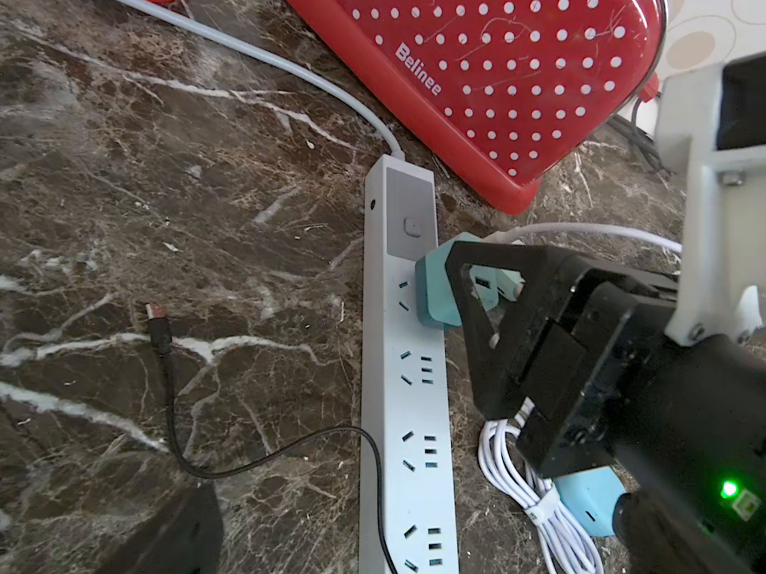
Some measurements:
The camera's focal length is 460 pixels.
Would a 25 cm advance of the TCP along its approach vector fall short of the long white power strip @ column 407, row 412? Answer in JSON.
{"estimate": false}
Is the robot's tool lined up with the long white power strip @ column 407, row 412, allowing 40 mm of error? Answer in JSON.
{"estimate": false}
